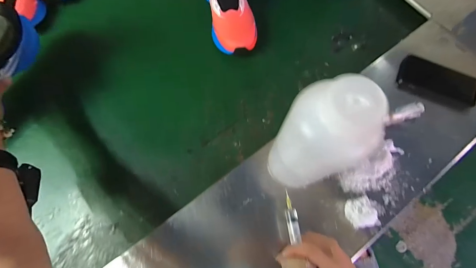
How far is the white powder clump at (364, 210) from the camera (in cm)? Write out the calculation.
Endpoints: (345, 216), (376, 209)
Real size ≈ 5.3 cm
Apparent size = √((376 - 345)² + (216 - 209)²) = 32 px
Focal length ≈ 240 px
Depth = focal length · real size / apparent size = 240 · 5.3 / 32 = 39.8 cm
